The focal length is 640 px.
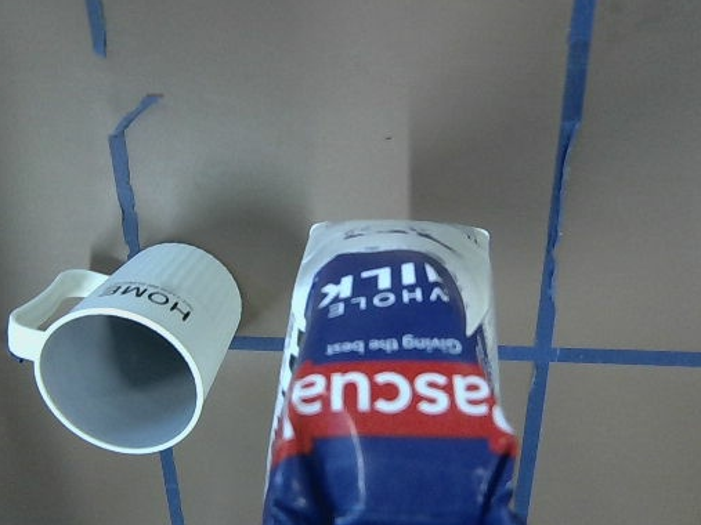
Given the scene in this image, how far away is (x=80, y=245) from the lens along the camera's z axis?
0.383 meters

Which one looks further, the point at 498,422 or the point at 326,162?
the point at 326,162

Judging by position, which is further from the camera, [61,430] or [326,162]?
[61,430]

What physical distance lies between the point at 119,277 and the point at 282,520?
239mm

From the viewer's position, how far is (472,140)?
33.6 centimetres

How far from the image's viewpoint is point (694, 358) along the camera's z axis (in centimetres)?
37.3

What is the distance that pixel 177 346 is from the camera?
0.293 m

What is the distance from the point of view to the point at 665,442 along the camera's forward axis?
15.62 inches

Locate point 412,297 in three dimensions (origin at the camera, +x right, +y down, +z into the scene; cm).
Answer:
(1.6, 0.9, 16.5)

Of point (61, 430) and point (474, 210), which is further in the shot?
point (61, 430)

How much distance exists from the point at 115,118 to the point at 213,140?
5.6 centimetres

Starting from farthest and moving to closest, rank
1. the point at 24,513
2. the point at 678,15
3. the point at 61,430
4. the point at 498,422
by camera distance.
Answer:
1. the point at 24,513
2. the point at 61,430
3. the point at 678,15
4. the point at 498,422

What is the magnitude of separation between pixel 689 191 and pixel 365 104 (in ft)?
0.572

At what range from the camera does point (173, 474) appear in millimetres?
446

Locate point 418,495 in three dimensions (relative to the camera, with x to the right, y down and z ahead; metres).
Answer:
(0.013, 0.045, 0.123)

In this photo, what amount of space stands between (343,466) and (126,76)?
0.280 meters

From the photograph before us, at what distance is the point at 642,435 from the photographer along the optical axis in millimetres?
397

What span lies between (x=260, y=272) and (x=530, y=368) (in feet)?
0.562

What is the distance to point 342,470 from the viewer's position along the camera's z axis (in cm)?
12.9

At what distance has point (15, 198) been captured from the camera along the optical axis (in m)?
0.375

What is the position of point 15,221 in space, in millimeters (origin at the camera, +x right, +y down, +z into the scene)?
(-202, -25, 381)

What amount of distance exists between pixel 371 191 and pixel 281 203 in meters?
0.051

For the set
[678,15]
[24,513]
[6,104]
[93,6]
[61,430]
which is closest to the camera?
[678,15]
